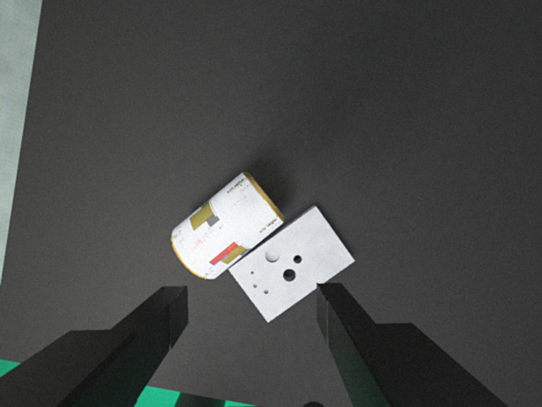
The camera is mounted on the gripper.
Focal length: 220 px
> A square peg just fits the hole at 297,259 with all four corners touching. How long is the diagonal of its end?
12 mm.
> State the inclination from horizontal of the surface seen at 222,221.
11 degrees.
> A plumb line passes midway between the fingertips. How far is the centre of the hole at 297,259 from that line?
52 mm.
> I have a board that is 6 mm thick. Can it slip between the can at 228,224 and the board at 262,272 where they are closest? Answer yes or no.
Yes.
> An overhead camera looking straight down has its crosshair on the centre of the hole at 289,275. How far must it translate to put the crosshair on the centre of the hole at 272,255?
34 mm.
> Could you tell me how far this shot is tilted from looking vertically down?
3 degrees.
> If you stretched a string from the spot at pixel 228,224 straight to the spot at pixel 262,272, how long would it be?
97 mm.
